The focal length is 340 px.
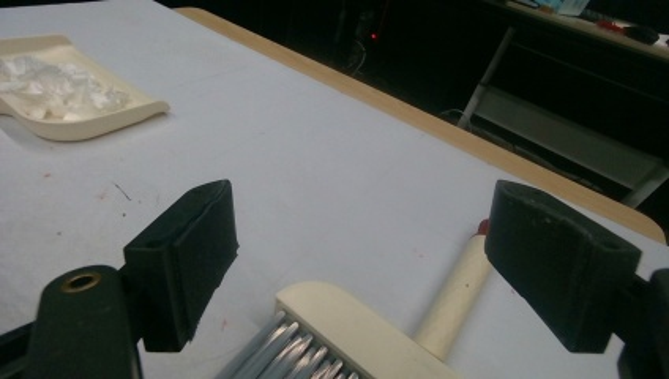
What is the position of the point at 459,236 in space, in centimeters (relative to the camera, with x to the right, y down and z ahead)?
(10.5, 3.9, 28.6)

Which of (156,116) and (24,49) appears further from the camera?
(24,49)

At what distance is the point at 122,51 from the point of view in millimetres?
405

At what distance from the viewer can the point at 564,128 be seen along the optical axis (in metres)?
1.46

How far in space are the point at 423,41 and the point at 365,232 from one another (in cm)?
163.5

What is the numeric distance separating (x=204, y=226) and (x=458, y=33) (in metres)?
1.71

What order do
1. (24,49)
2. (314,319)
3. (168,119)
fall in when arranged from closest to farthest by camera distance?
(314,319) → (168,119) → (24,49)

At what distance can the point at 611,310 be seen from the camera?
6.6 centimetres

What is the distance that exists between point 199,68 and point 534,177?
16.77 inches

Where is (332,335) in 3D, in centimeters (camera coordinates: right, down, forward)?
(-0.1, 7.5, 17.5)

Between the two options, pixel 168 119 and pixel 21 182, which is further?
pixel 168 119

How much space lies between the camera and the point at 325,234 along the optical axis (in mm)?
255

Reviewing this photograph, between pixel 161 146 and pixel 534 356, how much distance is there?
0.32 metres

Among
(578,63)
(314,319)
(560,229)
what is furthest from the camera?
(578,63)

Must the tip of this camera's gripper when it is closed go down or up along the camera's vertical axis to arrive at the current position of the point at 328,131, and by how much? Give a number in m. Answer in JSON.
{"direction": "up", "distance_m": 0.067}

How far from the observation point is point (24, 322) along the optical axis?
169 millimetres

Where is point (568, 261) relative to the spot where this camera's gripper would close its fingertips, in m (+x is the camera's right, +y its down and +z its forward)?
(0.040, 0.008, -0.042)

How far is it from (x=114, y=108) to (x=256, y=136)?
0.416ft

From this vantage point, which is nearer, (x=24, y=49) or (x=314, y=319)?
(x=314, y=319)

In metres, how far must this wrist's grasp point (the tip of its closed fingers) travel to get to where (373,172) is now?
0.22

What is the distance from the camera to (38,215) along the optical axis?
21.5cm

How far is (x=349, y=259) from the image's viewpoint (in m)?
0.24

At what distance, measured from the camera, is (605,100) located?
133.8 centimetres

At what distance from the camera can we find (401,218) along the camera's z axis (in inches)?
11.28

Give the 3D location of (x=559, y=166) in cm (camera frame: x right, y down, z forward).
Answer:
(101.9, -10.2, 154.0)

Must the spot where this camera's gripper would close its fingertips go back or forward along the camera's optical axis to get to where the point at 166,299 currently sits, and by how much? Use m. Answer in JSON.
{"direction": "back", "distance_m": 0.048}

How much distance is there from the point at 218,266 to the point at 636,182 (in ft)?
6.10
